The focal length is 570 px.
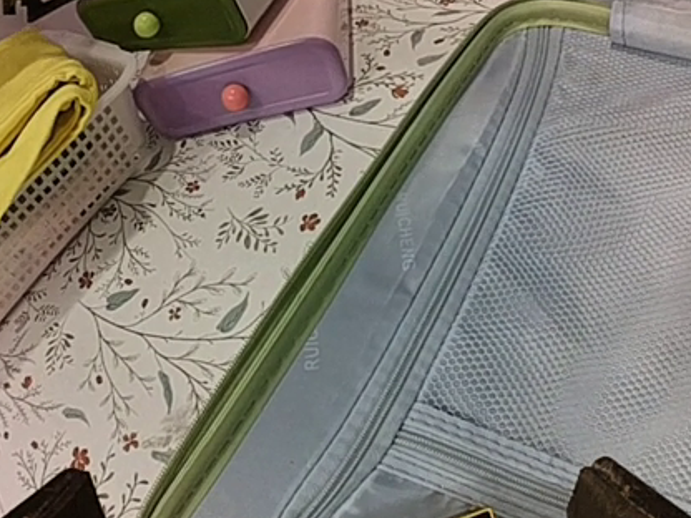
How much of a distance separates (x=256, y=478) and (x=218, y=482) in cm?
1.7

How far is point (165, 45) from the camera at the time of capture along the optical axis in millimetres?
471

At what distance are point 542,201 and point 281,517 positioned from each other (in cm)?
19.8

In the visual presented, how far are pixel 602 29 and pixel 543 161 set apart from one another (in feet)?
0.352

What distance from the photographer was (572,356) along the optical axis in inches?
9.98

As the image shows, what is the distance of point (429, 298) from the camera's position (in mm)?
267

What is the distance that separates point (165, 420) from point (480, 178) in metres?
0.261

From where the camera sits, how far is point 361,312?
26.2 centimetres

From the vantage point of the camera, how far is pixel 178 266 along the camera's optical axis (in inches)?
17.34

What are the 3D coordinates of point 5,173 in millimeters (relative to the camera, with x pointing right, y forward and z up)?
(-249, 360, 59)

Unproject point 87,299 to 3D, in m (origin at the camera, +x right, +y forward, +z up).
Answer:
(-0.220, 0.450, -0.037)

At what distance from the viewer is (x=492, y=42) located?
0.323 meters

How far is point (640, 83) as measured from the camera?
0.952ft

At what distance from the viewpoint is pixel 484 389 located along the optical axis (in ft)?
0.821

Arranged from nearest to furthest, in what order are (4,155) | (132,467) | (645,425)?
(645,425) → (132,467) → (4,155)

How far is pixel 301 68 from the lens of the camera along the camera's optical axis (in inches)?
18.14

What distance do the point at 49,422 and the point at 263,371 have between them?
0.260 meters

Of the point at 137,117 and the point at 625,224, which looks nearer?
the point at 625,224

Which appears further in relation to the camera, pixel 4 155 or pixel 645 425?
pixel 4 155

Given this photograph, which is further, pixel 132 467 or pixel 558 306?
pixel 132 467

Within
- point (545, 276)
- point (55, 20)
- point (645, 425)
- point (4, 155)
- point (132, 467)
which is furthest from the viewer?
point (55, 20)

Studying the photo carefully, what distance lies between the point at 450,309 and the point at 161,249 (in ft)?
0.917

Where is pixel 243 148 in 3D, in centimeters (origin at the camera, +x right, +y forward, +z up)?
(-9.2, 49.6, 9.9)
